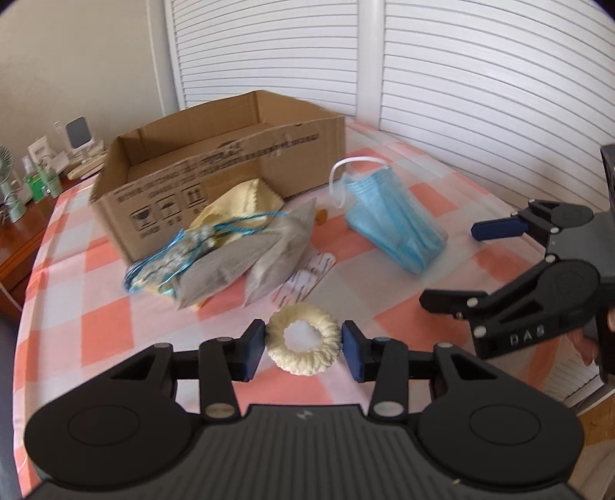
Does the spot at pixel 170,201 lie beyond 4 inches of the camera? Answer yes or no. yes
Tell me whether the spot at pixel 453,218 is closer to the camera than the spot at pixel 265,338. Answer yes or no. no
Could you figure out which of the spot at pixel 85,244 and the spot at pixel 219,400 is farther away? spot at pixel 85,244
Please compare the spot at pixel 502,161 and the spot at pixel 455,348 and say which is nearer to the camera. spot at pixel 455,348
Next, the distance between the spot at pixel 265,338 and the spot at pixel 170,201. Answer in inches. 6.0
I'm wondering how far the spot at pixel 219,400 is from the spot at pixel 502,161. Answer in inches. 19.9
